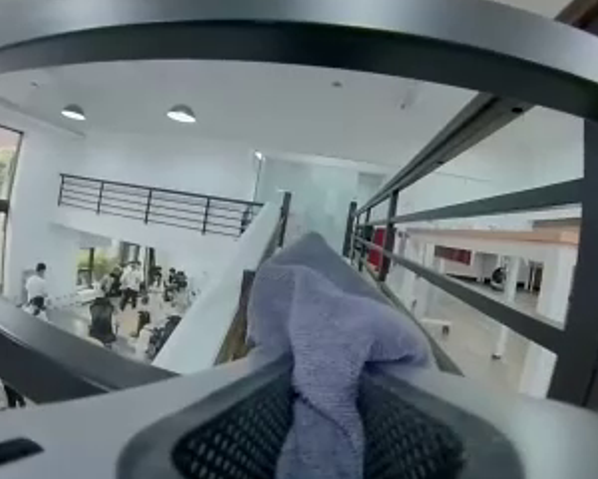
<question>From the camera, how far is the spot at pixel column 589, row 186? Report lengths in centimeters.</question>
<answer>24.7 cm</answer>
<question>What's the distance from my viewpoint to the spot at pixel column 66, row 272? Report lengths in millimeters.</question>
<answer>8120 mm</answer>
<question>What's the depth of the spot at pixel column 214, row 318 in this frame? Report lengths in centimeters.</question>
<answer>342.0 cm</answer>
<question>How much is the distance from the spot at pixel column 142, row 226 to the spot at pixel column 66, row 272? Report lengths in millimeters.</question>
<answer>3757 mm</answer>
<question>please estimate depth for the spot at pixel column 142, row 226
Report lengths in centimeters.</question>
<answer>696.1 cm</answer>
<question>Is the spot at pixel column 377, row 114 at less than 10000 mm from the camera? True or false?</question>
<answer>True</answer>
